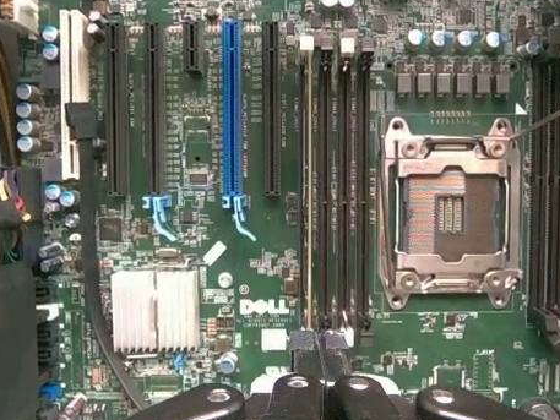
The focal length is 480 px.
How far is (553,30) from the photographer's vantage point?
251 millimetres

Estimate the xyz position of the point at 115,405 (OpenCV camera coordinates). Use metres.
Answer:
(-0.092, 0.110, 0.273)

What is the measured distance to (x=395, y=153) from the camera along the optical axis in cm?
25.9

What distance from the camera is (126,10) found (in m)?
0.259

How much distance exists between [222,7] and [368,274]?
165 millimetres

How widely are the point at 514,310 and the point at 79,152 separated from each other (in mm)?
248

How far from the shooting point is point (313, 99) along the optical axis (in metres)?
0.258

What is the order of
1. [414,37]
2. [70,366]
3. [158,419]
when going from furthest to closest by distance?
[70,366], [414,37], [158,419]

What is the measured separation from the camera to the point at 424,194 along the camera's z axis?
26.0cm

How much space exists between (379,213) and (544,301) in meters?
0.105

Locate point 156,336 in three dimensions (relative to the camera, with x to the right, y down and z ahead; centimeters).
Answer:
(-6.6, 6.8, 26.2)

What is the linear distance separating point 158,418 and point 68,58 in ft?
0.698

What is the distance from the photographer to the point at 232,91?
0.254m

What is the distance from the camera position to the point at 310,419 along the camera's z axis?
3.69 inches

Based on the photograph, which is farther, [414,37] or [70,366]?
[70,366]

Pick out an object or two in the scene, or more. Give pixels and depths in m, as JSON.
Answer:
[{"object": "processor socket", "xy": [446, 212], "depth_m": 0.261}, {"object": "motherboard", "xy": [206, 263], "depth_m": 0.267}]

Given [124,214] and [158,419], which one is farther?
[124,214]

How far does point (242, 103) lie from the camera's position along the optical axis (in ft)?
0.851
